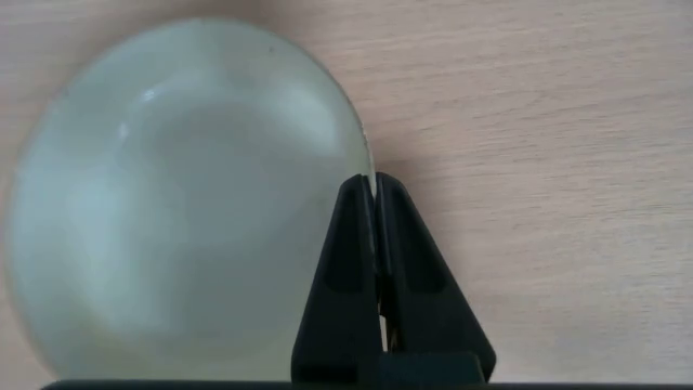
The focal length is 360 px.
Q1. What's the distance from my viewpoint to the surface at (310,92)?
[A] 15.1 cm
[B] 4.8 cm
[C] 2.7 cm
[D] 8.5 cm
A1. [A] 15.1 cm

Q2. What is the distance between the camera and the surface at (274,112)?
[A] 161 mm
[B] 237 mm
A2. [A] 161 mm

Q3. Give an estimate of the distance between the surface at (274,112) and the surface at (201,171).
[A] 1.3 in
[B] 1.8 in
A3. [B] 1.8 in

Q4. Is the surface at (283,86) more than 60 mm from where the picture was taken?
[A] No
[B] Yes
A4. [B] Yes

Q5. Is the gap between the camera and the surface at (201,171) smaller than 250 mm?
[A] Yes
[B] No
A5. [A] Yes

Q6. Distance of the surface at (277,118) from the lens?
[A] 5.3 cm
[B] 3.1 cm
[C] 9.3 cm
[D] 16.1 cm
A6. [D] 16.1 cm

